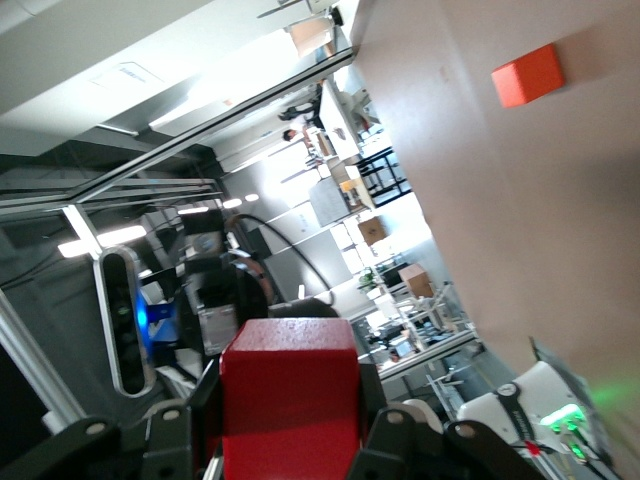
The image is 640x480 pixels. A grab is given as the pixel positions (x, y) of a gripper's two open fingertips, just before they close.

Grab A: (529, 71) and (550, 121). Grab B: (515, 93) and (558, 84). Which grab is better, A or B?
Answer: B

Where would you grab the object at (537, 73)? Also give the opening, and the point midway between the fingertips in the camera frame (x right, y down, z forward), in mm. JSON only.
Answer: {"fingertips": [[520, 46], [539, 104]], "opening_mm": 71, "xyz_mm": [249, -199, 460]}

